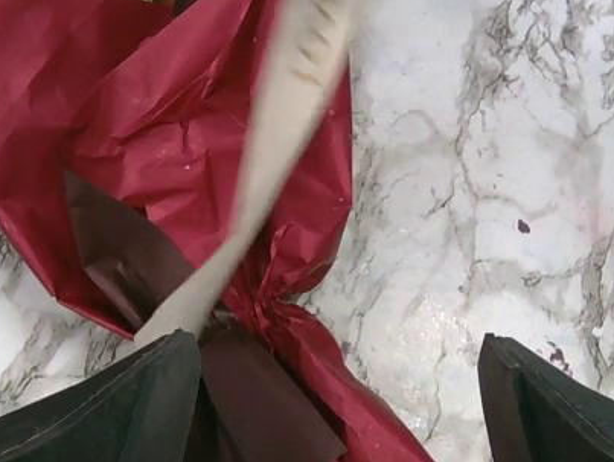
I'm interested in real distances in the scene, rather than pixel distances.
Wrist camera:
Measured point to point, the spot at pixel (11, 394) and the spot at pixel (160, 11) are 18.2 centimetres apart.
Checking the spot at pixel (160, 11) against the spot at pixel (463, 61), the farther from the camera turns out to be the spot at pixel (463, 61).
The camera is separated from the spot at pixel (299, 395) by 22.1 centimetres.
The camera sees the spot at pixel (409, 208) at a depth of 34.1 centimetres.
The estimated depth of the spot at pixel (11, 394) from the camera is 26.7 centimetres.
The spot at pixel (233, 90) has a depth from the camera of 28.1 centimetres.
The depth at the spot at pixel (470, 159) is 36.2 centimetres.
